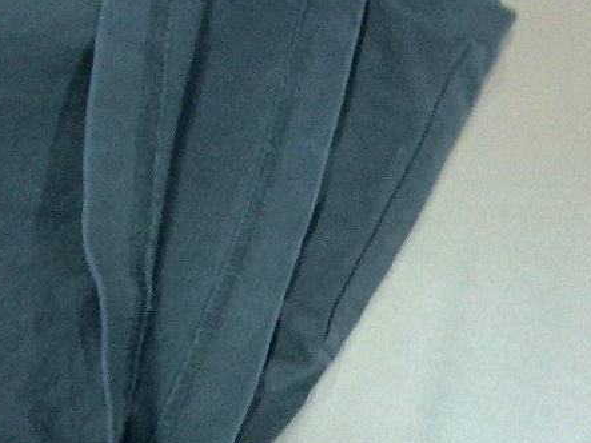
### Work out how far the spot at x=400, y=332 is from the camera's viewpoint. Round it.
Approx. 0.21 m

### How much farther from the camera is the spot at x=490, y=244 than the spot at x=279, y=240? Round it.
Approx. 0.03 m

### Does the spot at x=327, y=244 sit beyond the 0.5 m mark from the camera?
No

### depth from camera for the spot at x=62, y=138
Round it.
Approx. 0.18 m

